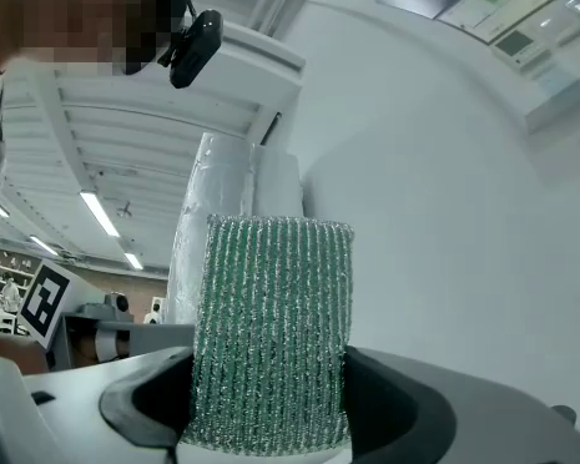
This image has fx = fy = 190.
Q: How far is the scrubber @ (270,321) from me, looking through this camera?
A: About 9.7cm
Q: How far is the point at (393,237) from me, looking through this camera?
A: About 39.8cm
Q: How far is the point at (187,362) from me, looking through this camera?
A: About 7.7cm
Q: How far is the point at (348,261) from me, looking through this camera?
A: About 11.2cm
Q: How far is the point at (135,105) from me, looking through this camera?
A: About 112.6cm
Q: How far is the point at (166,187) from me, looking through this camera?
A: About 203.1cm
